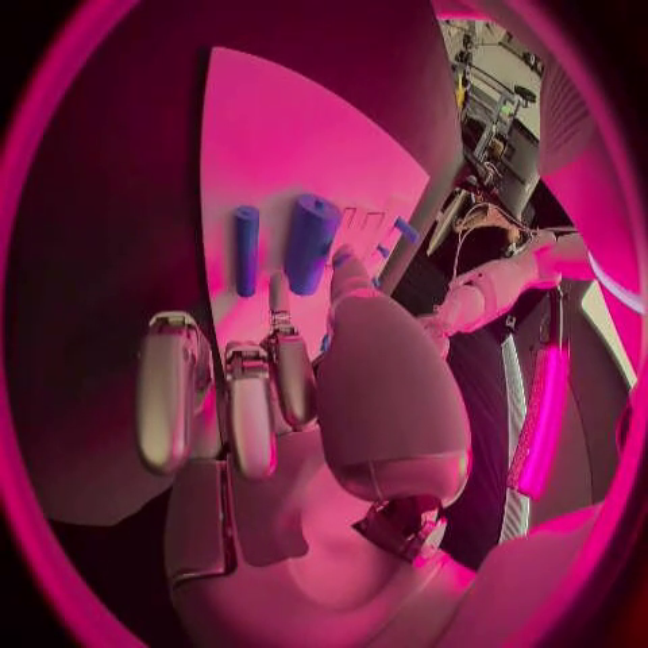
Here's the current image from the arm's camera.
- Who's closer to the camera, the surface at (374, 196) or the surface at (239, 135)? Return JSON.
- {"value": "surface at (239, 135)"}
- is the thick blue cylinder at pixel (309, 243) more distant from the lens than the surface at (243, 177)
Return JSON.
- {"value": true}
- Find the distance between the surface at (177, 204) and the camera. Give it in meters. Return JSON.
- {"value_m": 0.069}
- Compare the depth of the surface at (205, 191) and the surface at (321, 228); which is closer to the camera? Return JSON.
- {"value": "surface at (205, 191)"}
